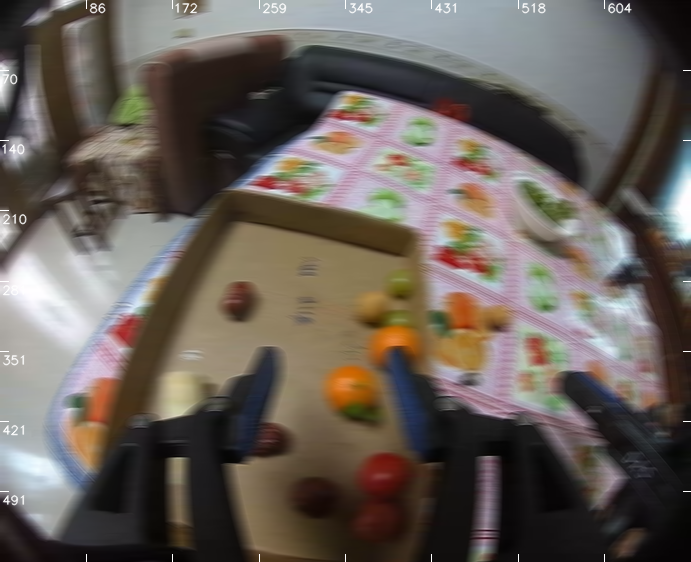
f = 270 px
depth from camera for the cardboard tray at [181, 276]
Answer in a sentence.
Its depth is about 20.0 centimetres.

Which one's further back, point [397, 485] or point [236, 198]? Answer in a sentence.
I'd go with point [236, 198].

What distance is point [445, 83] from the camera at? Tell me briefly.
Around 100.5 centimetres.

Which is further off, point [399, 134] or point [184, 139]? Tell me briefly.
Farther: point [184, 139]

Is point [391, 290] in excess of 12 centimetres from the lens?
yes

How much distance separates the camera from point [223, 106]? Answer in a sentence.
I'd estimate 106.4 centimetres.

